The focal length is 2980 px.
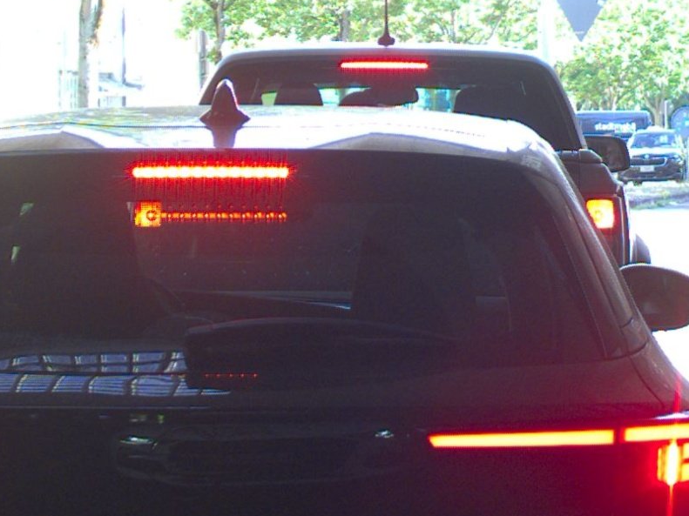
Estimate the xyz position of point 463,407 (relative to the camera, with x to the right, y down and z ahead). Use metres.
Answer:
(0.18, 0.22, 4.41)

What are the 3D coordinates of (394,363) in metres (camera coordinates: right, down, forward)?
(0.07, 0.16, 4.45)

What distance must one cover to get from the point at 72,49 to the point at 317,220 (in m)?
72.3

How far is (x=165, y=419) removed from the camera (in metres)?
4.31

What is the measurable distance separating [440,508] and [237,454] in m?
0.30

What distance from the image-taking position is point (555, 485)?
172 inches

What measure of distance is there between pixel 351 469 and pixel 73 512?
404 millimetres

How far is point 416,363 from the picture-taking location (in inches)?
176

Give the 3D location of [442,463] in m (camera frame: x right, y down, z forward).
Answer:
(0.14, 0.29, 4.26)

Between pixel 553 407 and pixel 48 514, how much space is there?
29.8 inches

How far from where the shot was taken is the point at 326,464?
4.31m

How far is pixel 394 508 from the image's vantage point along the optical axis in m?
4.35

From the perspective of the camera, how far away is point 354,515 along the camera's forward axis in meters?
4.40

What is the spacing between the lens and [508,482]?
436 centimetres

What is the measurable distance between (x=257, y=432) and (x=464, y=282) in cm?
47

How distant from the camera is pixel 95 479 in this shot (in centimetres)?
438

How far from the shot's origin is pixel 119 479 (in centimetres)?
434

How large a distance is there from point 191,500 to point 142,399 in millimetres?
166
